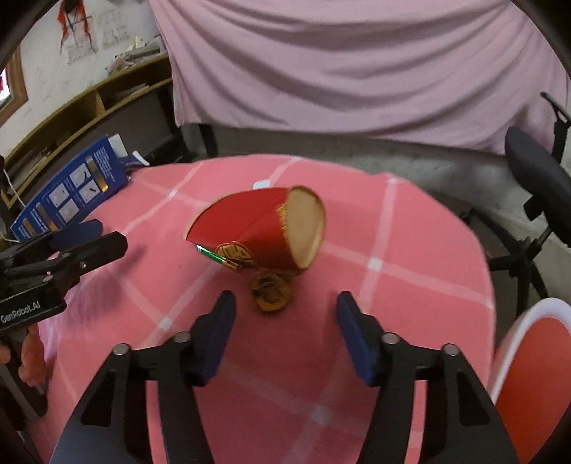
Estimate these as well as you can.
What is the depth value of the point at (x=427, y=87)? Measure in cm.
Its depth is about 50.7 cm.
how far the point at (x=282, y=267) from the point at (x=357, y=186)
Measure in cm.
About 11.0 cm.
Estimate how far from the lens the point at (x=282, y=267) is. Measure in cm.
13.0 cm from the camera.
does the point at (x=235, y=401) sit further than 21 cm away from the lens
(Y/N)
N.
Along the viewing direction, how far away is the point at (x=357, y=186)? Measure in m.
The point at (x=357, y=186) sits about 0.187 m away.
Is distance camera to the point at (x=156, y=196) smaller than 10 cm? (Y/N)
N.
